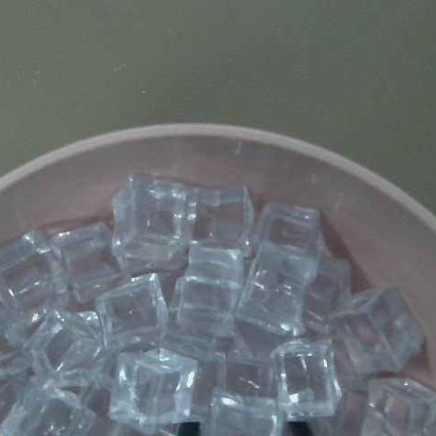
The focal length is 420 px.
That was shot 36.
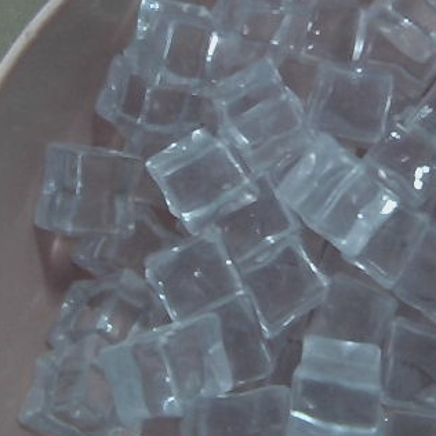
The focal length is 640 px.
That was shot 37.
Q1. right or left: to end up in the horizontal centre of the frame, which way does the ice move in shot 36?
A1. Left

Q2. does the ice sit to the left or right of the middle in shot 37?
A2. Left

